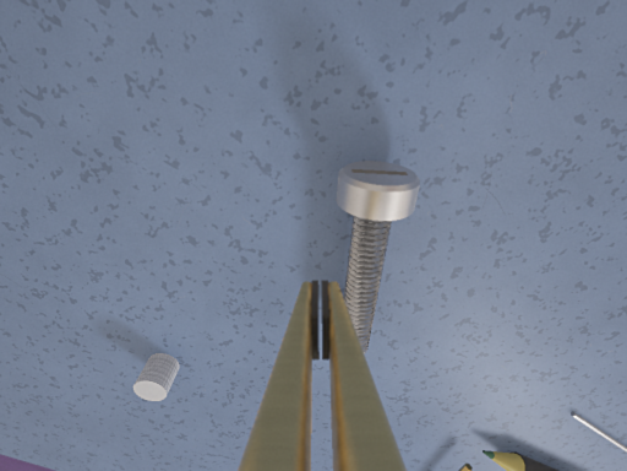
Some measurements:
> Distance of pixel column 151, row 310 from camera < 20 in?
Yes
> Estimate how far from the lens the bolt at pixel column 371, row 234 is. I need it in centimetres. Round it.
Roughly 13 cm
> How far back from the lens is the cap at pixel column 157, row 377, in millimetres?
Roughly 187 mm
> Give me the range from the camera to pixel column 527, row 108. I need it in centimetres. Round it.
Roughly 12 cm
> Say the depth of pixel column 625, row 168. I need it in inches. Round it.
Roughly 5 in
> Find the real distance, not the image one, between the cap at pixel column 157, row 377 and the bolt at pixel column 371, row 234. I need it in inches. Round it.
Roughly 6 in
